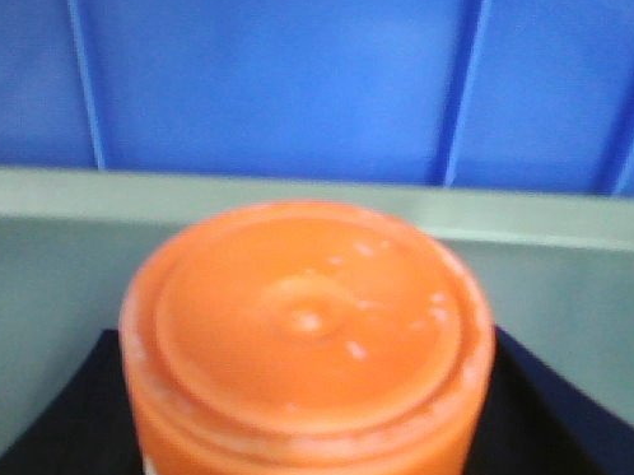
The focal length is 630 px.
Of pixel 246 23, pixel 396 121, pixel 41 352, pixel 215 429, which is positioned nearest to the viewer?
pixel 215 429

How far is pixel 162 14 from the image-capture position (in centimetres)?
21.5

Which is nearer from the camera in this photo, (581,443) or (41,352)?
(581,443)

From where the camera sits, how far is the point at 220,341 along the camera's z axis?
7.7cm

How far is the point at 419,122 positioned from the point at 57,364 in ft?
0.506

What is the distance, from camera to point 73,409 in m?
0.083

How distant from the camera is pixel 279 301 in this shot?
82 mm

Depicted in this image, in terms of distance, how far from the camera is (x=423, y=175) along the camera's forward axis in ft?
0.848

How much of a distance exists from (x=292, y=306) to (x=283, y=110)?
0.169 m

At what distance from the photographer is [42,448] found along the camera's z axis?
76 mm

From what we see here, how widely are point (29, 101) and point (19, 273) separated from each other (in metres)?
0.066

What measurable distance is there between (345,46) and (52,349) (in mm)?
142

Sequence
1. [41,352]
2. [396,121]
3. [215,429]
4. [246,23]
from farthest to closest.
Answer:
[396,121]
[246,23]
[41,352]
[215,429]

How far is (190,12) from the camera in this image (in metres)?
0.215

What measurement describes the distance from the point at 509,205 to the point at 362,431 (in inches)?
7.79

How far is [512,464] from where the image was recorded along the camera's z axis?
0.277ft

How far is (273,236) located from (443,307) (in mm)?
26

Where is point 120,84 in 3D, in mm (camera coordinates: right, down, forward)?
(-73, -57, 230)

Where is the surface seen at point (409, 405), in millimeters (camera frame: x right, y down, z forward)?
(10, 19, 72)

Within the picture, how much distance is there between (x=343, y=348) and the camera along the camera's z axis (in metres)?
0.077

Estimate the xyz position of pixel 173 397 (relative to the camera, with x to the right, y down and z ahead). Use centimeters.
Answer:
(-1.6, 1.8, 7.0)

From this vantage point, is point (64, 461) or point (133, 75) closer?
point (64, 461)

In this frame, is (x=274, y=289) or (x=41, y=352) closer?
(x=274, y=289)
